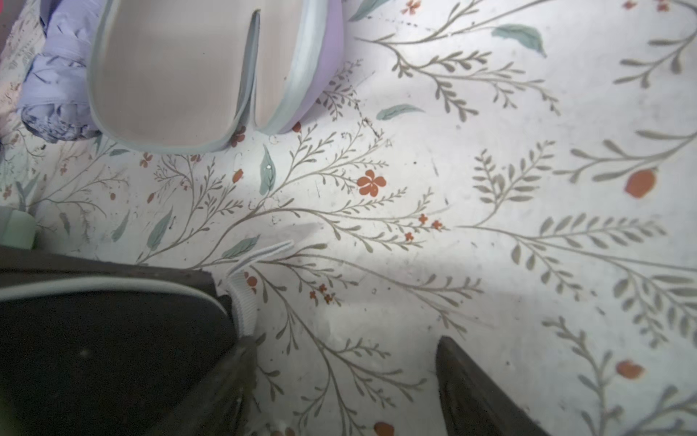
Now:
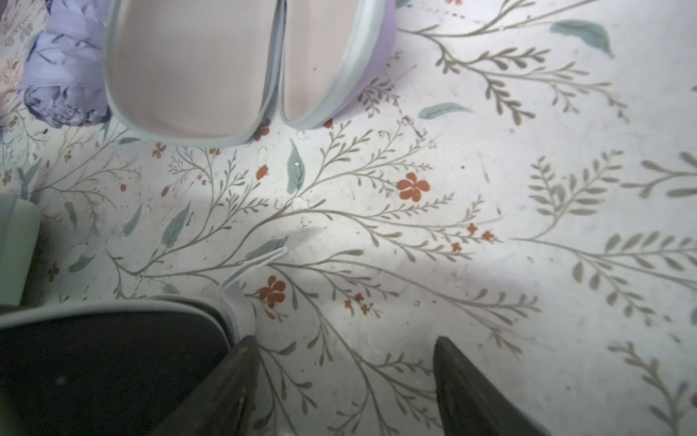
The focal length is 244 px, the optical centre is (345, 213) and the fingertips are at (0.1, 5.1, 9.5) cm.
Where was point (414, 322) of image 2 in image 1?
[371, 308]
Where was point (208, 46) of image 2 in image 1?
[188, 60]
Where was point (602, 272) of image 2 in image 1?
[537, 253]
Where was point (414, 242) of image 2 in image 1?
[372, 234]
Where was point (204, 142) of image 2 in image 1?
[181, 149]
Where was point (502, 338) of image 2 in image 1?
[449, 319]
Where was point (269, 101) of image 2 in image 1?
[244, 109]
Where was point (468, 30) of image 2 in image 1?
[420, 37]
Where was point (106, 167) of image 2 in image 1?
[98, 178]
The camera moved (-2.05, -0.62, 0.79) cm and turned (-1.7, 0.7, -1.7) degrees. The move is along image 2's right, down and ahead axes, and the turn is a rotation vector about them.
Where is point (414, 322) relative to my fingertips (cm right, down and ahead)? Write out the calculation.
Same point in image 1: (371, 308)
Lens distortion: small
Without the rotation = (371, 308) rotated by (1.7, -0.7, 1.7) degrees = (365, 300)
Parallax in x = 365 − 414 = -49 px
Pixels from centre = 365 − 345 = 20 px
Depth = (focal length × move right − pixels from centre × move ahead) / parallax = (244 × (-2.05) − 20 × 0.79) / (-49) = (-500.2 − 15.8) / (-49) = -516 / (-49) = 10.5 cm
Right of the camera ≈ 3.0 cm
Down from the camera ≈ 4.4 cm
Offset = (right, down, depth) − fingertips = (3.0, 4.4, 10.5) − (0.1, 5.1, 9.5) = (2.9, -0.7, 1.0) cm
Would the fingertips close on that exact spot? maybe
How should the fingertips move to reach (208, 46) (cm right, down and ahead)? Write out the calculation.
Same point in image 1: (188, 60)
Lens distortion: small
Without the rotation = (188, 60) rotated by (1.7, -0.7, 1.7) degrees = (185, 44)
Parallax in x = 185 − 208 = -23 px
Pixels from centre = 185 − 345 = -160 px
Depth = (focal length × move right − pixels from centre × move ahead) / parallax = (244 × (-2.05) − (-160) × 0.79) / (-23) = (-500.2 − (-126.4)) / (-23) = -373.8 / (-23) = 16.3 cm
Right of the camera ≈ -9.2 cm
Down from the camera ≈ -10.4 cm
Offset = (right, down, depth) − fingertips = (-9.2, -10.4, 16.3) − (0.1, 5.1, 9.5) = (-9.3, -15.5, 6.8) cm
Would the fingertips close on that exact spot? no
